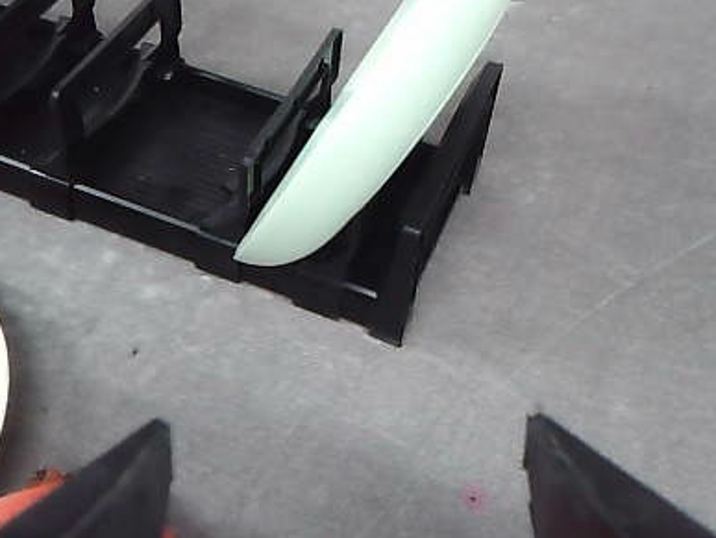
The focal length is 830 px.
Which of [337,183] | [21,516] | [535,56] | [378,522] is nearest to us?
[21,516]

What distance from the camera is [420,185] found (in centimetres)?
34.2

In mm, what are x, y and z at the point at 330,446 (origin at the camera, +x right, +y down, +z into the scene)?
(-12, 74, 350)

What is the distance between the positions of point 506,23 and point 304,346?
11.06 inches

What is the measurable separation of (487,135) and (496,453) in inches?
7.69

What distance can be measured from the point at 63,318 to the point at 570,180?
0.889 feet

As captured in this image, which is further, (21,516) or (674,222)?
(674,222)

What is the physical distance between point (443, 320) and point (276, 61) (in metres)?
0.204

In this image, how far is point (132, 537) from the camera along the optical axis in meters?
0.104

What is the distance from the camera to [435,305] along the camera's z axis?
0.398 m

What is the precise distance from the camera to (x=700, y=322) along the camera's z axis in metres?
0.404

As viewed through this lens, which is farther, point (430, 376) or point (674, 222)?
point (674, 222)

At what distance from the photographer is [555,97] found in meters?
0.499

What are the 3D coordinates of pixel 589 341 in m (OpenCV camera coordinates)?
(0.108, 0.034, 0.392)

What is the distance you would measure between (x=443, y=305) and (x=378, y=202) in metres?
0.059

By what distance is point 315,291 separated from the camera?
0.380 meters

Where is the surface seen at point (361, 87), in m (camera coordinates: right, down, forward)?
(0.001, -0.057, 0.262)

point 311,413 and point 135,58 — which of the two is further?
point 135,58

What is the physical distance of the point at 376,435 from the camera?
35.5cm

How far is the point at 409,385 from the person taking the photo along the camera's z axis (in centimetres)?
37.1

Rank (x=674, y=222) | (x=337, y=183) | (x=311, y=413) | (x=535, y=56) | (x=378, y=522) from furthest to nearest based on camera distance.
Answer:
(x=535, y=56) → (x=674, y=222) → (x=311, y=413) → (x=378, y=522) → (x=337, y=183)

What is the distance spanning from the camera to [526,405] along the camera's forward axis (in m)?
0.369

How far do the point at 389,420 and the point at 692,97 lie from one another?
294mm
